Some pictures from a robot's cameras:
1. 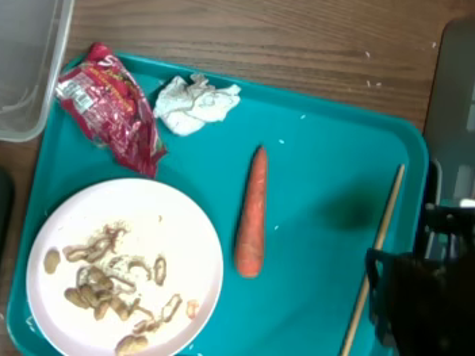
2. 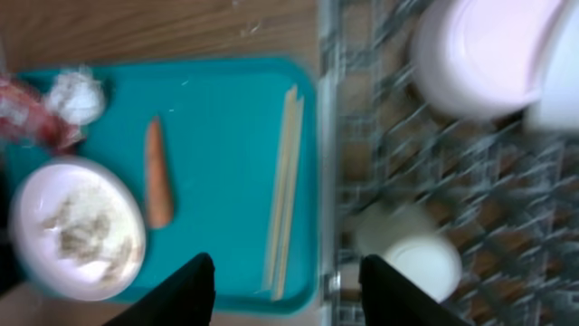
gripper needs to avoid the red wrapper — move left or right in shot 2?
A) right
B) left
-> A
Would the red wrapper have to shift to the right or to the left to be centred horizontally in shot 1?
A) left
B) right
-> B
